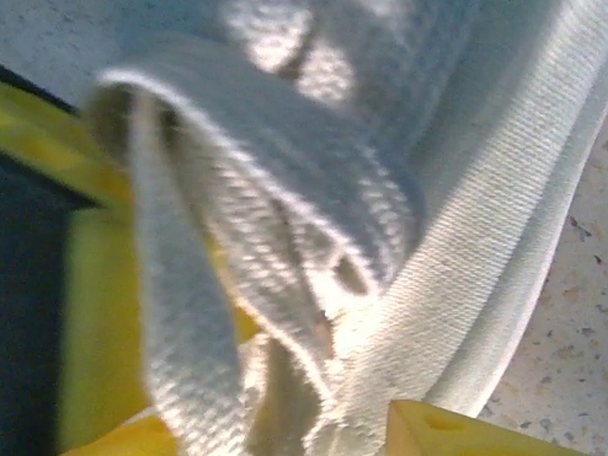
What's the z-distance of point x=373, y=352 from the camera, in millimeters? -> 104 millimeters
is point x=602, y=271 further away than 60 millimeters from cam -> yes
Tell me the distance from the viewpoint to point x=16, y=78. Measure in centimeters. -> 9.4 centimeters
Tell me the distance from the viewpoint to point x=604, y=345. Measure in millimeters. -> 124 millimeters
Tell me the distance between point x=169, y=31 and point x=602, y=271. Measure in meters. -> 0.172 meters
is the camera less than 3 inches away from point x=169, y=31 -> no
